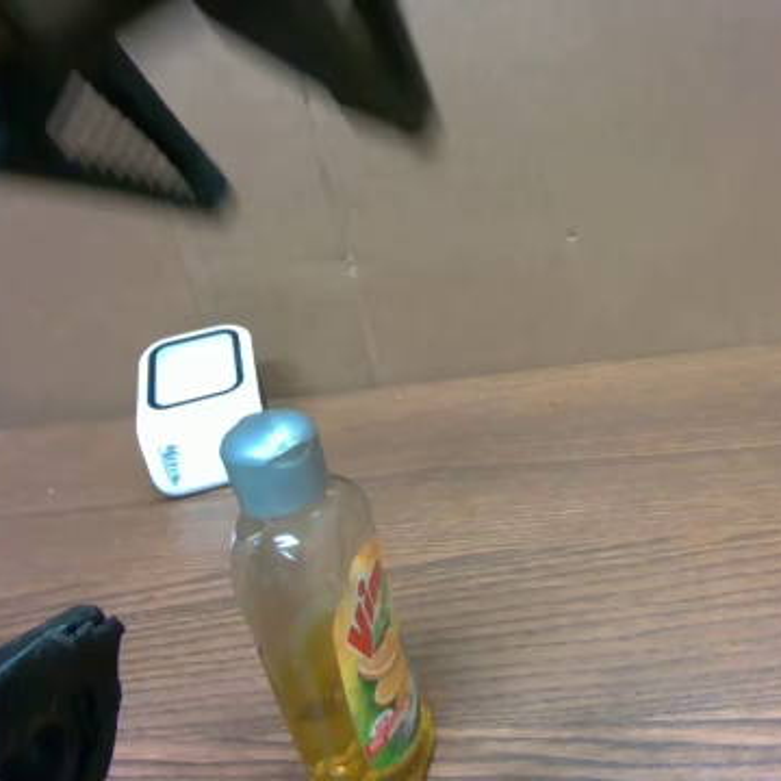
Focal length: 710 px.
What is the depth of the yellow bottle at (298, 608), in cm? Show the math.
Real size ≈ 4.8 cm
Endpoints: (247, 624), (386, 582)
Size in the image = √((386 - 247)² + (624 - 582)²) = 145 px
Depth = focal length · real size / size in the image = 710 · 4.8 / 145 = 23.5 cm
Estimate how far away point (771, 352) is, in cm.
60.2
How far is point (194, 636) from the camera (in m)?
0.385
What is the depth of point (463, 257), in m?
0.607
